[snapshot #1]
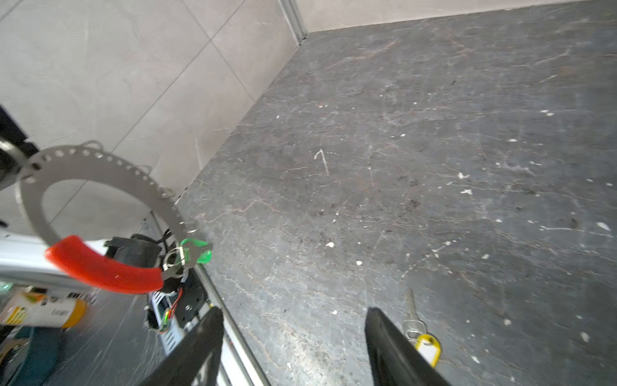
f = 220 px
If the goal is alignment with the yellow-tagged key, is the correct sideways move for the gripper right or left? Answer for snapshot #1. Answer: Right
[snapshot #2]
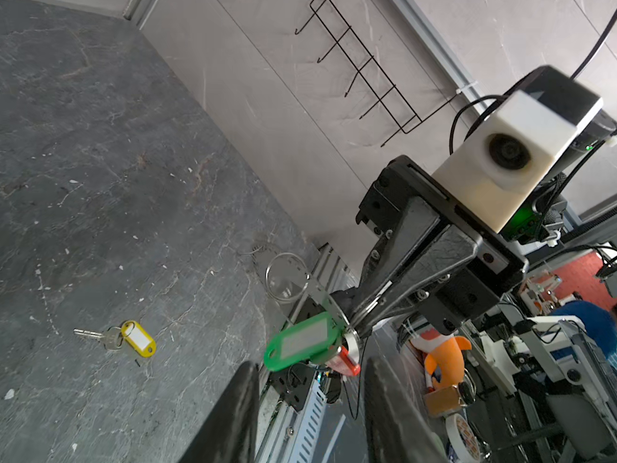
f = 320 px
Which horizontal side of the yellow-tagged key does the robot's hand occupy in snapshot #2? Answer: Right
